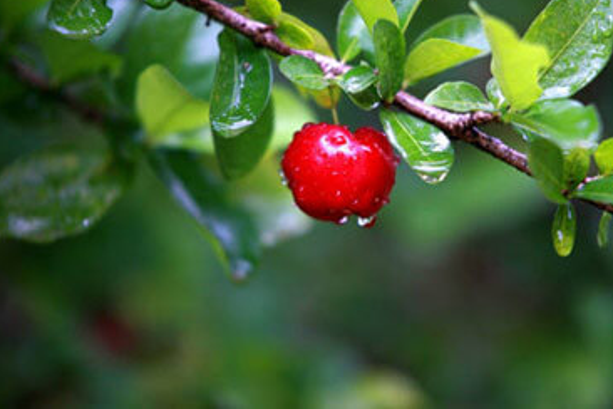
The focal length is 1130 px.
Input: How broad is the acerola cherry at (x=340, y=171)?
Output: My estimate is 1.9 centimeters.
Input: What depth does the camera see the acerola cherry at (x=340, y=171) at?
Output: Its depth is about 18.4 centimeters.
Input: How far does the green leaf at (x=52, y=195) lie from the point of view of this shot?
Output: Maybe 21.8 centimeters.
